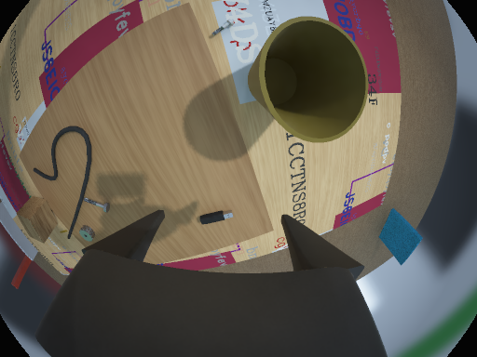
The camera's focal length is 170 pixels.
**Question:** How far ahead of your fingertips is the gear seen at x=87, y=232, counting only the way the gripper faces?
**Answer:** about 6.0cm

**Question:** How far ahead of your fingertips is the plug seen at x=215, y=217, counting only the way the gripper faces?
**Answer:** about 9.6cm

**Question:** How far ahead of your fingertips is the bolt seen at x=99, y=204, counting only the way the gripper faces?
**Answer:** about 6.9cm

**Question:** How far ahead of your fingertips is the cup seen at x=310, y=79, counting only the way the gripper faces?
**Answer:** about 8.0cm

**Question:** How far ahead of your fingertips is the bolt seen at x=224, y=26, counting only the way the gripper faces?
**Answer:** about 8.4cm

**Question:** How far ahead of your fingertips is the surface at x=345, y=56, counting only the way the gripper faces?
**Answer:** about 2.8cm

